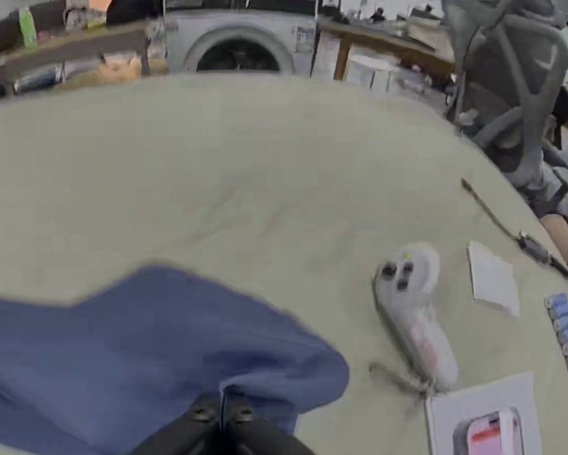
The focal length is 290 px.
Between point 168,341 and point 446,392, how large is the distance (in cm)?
22.6

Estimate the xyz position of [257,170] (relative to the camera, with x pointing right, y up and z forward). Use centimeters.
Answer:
(-3.3, 7.6, 38.9)

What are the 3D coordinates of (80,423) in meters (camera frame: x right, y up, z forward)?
(-0.117, -0.115, 0.117)

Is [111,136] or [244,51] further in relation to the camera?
[244,51]

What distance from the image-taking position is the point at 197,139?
1.448ft

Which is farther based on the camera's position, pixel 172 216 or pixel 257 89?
pixel 257 89

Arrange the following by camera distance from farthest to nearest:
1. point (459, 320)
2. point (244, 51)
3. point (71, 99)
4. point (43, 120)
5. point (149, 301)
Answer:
point (244, 51), point (71, 99), point (43, 120), point (459, 320), point (149, 301)

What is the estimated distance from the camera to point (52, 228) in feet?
0.853

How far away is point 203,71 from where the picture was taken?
1106 mm

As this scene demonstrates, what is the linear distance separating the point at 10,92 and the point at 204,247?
158.7 cm

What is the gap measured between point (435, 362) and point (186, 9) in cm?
126.1

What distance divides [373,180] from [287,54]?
91.9 cm

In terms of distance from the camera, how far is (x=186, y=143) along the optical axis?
0.427 meters

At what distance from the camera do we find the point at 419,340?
21.3cm

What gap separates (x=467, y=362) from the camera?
0.224 metres

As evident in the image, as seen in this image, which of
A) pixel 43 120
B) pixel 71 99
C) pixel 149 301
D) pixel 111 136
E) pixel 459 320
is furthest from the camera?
pixel 71 99

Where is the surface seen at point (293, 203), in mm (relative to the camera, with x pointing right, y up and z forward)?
(11, 28, 345)

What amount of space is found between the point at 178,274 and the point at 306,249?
0.417 ft

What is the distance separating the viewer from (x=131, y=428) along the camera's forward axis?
126mm

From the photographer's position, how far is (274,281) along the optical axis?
0.257m

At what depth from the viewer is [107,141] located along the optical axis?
41.9 centimetres

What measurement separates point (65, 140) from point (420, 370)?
2.012 feet

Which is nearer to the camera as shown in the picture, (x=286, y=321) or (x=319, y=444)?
(x=319, y=444)
